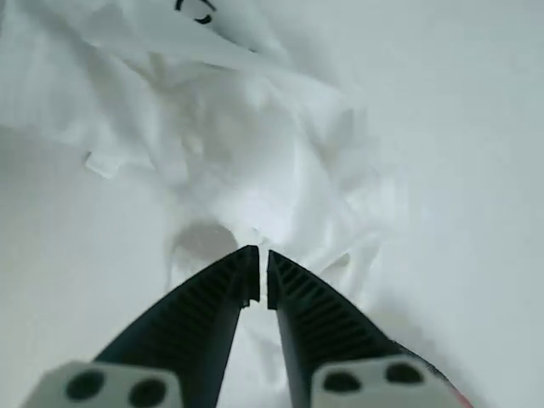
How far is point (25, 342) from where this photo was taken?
0.198 meters

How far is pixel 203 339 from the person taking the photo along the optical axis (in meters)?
0.089

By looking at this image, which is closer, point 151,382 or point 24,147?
point 151,382

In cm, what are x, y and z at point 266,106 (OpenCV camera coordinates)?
(-0.9, -5.7, 22.5)

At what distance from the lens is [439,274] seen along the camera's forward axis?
27.2 centimetres

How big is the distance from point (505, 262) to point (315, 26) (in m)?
0.218

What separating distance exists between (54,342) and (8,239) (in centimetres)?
5.9

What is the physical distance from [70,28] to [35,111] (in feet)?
0.149

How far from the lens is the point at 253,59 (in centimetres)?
22.1

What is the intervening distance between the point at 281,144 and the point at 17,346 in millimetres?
177

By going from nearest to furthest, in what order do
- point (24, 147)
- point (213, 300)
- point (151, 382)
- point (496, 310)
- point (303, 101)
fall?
point (151, 382) → point (213, 300) → point (24, 147) → point (303, 101) → point (496, 310)

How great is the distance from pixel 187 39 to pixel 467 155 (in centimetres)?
19.9

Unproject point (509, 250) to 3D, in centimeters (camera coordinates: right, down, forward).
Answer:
(17.1, 3.5, 28.9)

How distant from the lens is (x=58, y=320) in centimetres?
20.1

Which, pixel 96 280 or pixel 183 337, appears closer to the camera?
pixel 183 337

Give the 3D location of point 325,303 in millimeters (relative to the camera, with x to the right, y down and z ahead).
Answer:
(12, 27, 106)

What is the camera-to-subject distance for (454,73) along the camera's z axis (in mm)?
262

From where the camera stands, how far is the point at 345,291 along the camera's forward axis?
0.251 metres

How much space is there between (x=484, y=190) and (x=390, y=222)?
0.262 feet

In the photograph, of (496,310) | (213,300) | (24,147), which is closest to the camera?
(213,300)

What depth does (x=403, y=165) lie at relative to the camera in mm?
255

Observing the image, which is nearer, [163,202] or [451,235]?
[163,202]

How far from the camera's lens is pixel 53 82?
19.1 cm
